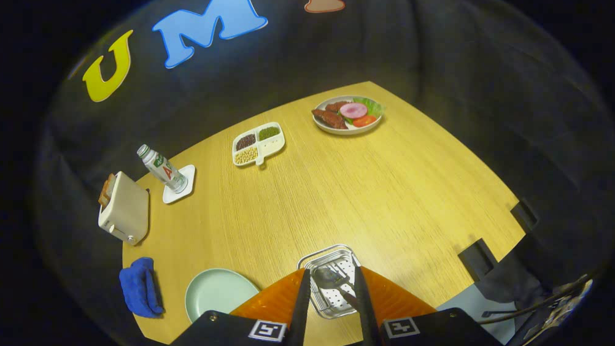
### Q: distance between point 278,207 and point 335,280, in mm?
Best guess: 209 mm.

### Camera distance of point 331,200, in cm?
Looks like 38.9 cm.

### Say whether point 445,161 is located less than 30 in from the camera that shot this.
yes

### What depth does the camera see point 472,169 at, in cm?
34.7 cm or so.

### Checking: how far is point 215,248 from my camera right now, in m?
Roughly 0.369 m.

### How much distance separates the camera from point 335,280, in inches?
Around 10.4 in.

